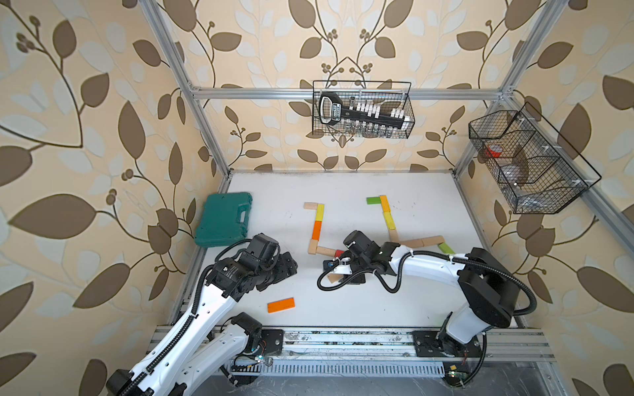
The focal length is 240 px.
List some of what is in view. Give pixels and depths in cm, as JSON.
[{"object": "orange block upright", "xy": [316, 233], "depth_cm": 100.6}, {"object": "orange-yellow block", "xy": [384, 200], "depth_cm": 110.1}, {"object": "orange block", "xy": [288, 303], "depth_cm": 83.0}]
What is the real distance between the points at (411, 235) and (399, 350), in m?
0.422
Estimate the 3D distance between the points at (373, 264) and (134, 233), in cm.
66.7
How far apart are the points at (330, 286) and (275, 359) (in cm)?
32.4
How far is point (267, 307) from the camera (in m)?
0.822
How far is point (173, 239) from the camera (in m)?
0.857
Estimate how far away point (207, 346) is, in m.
0.561
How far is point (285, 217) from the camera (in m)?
1.060
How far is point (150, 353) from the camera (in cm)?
41.6
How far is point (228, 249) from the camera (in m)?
0.701
